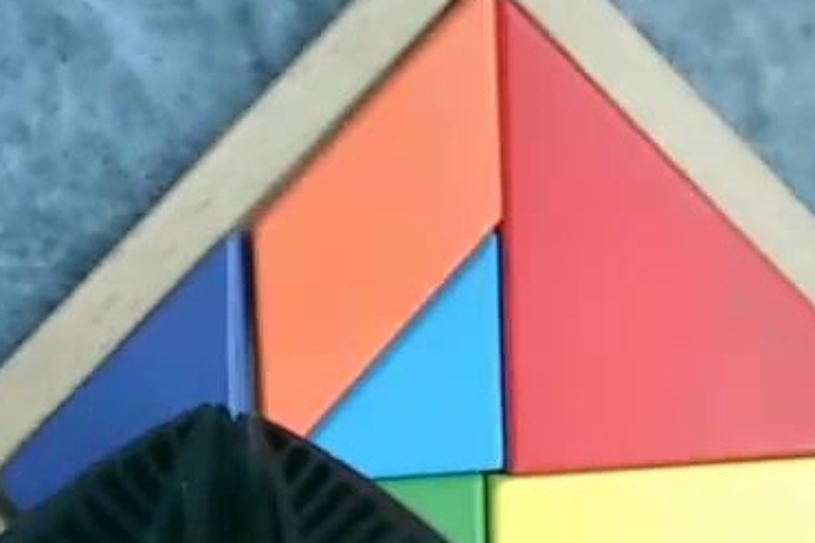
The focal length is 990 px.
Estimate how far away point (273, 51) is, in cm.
14.3
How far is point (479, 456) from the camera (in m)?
0.139
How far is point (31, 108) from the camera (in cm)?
13.9
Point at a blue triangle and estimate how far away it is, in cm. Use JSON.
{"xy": [422, 414], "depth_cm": 13.8}
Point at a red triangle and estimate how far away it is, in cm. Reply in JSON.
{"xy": [660, 341], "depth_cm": 14.3}
